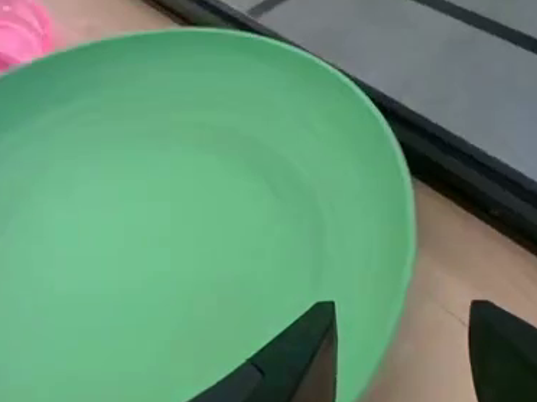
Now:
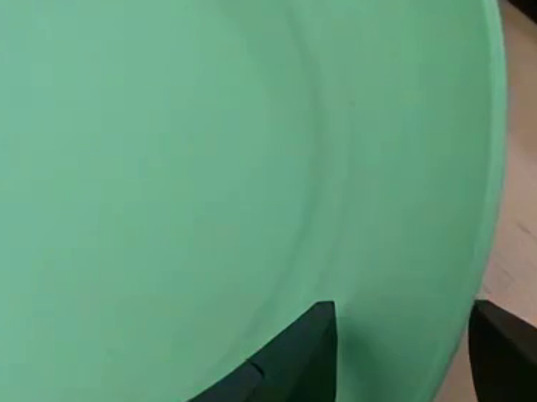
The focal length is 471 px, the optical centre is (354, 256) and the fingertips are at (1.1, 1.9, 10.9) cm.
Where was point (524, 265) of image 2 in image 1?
[428, 320]
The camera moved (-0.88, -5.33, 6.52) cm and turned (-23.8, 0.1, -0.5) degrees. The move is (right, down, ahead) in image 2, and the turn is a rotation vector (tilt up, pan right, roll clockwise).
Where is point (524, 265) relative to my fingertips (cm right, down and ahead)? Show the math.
Same point in image 1: (428, 320)
Lens distortion: small
With the camera's turn undone = (428, 320) rotated by (23.8, -0.1, 0.5) degrees = (430, 121)
Parallax in y = 121 − 265 = -144 px
Pixels from centre = 121 − 256 = -135 px
Depth = (focal length × move down − pixels from centre × move ahead) / parallax = (471 × (-5.33) − (-135) × 6.52) / (-144) = (-2510.43 − (-880.2)) / (-144) = -1630.23 / (-144) = 11.3 cm
Right of the camera = (x − centre x) × depth / focal length = (524 − 354) × 11.3 / 471 = 4.1 cm
Down from the camera = (y − centre y) × depth / focal length = (265 − 256) × 11.3 / 471 = 0.2 cm
Offset = (right, down, depth) − fingertips = (4.1, 0.2, 11.3) − (1.1, 1.9, 10.9) = (3.0, -1.7, 0.4) cm
Would closing now pinch that exact spot? maybe
